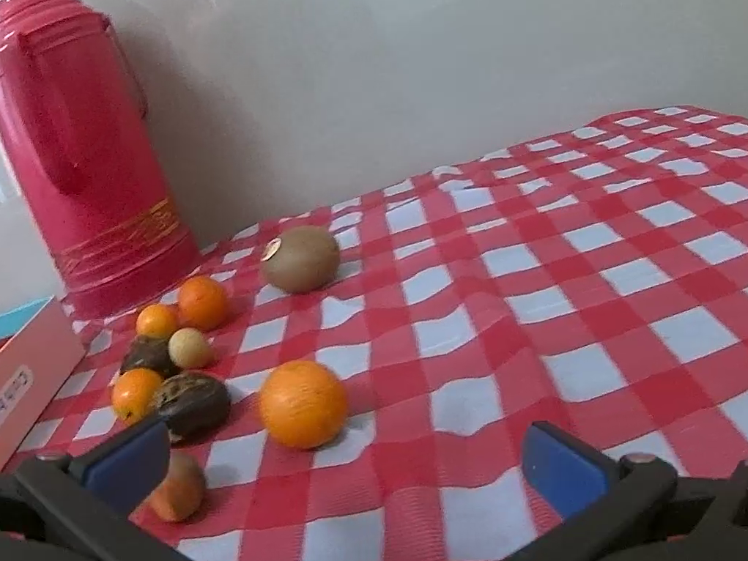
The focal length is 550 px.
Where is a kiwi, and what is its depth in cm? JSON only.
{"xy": [302, 259], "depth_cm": 36.9}
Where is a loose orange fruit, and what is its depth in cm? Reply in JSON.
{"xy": [304, 403], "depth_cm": 21.9}
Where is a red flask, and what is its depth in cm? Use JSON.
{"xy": [84, 165], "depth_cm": 44.2}
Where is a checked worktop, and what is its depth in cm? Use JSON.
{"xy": [656, 275], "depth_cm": 25.1}
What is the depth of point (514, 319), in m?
0.26
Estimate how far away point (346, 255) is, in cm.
42.5
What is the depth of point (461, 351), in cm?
25.5
